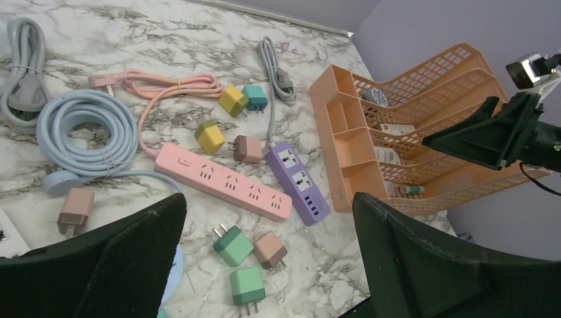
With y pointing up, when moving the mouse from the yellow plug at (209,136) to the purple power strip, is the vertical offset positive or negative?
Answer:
negative
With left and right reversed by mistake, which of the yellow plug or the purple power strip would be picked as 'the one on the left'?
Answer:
the purple power strip
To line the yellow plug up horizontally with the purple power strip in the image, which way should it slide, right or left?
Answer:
right
